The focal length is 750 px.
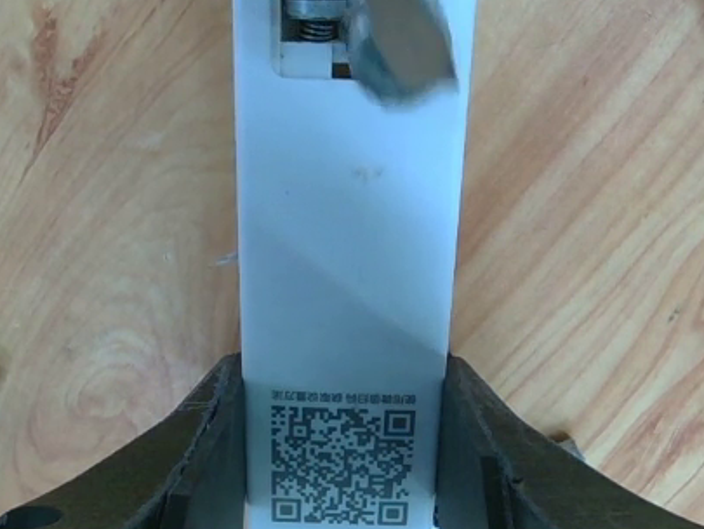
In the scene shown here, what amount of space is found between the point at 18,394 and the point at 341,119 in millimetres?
91

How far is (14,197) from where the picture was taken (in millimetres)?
138

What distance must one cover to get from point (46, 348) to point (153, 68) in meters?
0.060

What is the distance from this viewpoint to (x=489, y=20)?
12.8 cm

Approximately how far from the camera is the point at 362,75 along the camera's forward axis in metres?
0.109

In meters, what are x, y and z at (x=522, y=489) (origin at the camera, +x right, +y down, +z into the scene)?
(0.019, 0.025, 0.083)

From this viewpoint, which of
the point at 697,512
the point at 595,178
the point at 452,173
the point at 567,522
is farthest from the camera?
the point at 697,512

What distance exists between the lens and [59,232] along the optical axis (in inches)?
5.53

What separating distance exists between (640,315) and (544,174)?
36 mm

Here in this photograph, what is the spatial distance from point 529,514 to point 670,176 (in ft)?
0.281

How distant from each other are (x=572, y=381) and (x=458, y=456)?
0.051m

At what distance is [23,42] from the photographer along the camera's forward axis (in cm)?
12.9

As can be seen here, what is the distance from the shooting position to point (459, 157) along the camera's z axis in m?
0.113

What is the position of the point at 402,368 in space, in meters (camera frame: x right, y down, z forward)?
(0.008, 0.017, 0.125)

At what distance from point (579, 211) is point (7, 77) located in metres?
0.105

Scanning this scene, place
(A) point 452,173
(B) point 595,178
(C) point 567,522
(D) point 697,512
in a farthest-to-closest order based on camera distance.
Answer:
(D) point 697,512 > (B) point 595,178 > (A) point 452,173 > (C) point 567,522

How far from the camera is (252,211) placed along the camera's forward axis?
0.381 feet

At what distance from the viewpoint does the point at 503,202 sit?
0.457ft

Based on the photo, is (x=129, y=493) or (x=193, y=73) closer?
(x=129, y=493)

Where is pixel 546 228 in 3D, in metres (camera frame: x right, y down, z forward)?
(0.037, -0.007, 0.141)

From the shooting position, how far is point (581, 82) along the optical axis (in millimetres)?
132

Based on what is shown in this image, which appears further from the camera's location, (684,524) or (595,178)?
(595,178)

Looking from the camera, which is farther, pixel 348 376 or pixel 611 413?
pixel 611 413
